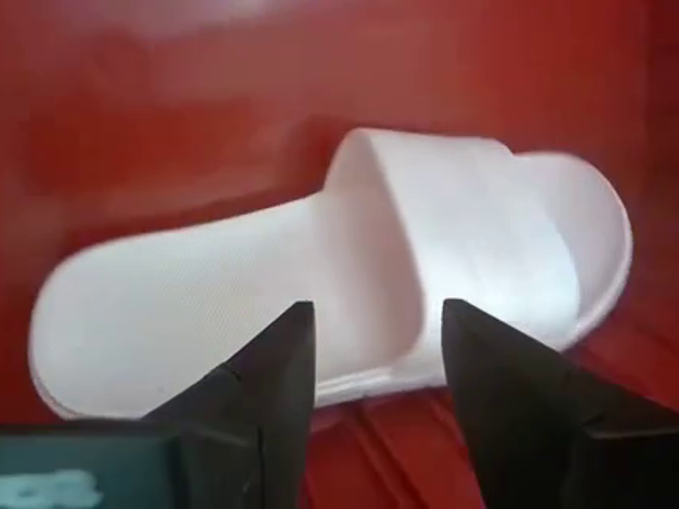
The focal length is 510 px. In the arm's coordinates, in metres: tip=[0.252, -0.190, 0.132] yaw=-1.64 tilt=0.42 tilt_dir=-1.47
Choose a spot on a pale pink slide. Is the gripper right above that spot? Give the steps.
Pale pink slide: pixel (346, 276)
Spot straight below the gripper: (232, 190)
Gap right in the image ≈ 0.034 m
Gap up in the image ≈ -0.029 m
Image right, in the arm's axes = (cos(yaw), sin(yaw)) = (cos(-1.64), sin(-1.64)) = (-0.069, -0.998)
Image up, in the arm's axes = (-sin(yaw), cos(yaw)) = (0.998, -0.069)
Move = gap right × image right + gap up × image up = 0.034 × (-0.069, -0.998) + (-0.029) × (0.998, -0.069) = (-0.031, -0.032) m
Goal = tip + move = (0.252, -0.190) + (-0.031, -0.032) = (0.221, -0.222) m
Distance to move = √((-0.031)² + (-0.032)²) = 0.045 m
Lined up (within 0.02 m)? 0.045 ≥ 0.02, so no
